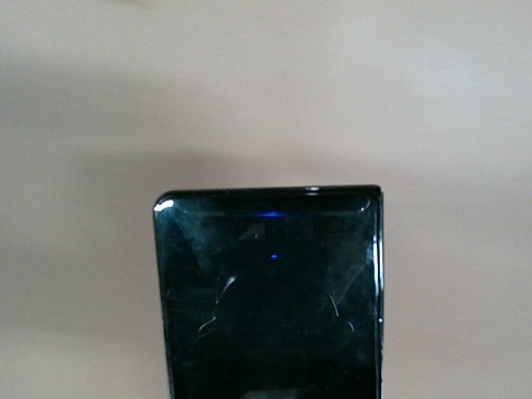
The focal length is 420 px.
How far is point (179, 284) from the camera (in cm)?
13.2
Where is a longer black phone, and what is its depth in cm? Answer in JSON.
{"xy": [270, 272], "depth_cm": 13.1}
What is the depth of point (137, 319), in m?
0.234
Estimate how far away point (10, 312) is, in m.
0.220
